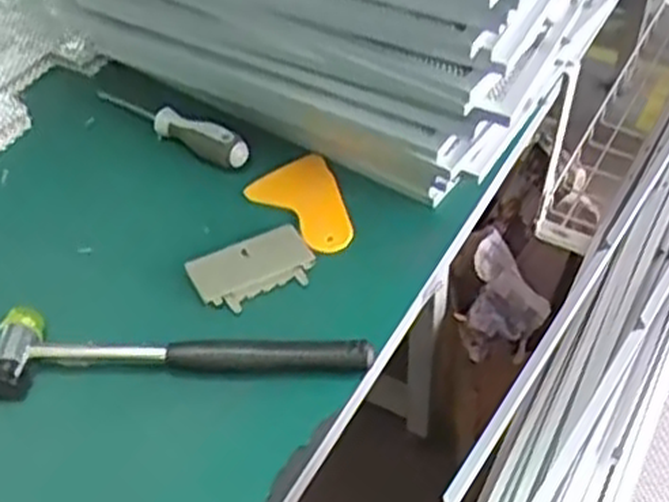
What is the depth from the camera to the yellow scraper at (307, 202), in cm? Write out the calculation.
Edges: (284, 164), (330, 254)
True span across the view ≈ 7.9 cm
Span in the image = √((330 − 284)² + (254 − 164)²) = 101 px
Focal length ≈ 850 px
Distance from the camera = focal length × true span / span in the image = 850 × 7.9 / 101 = 66.5 cm
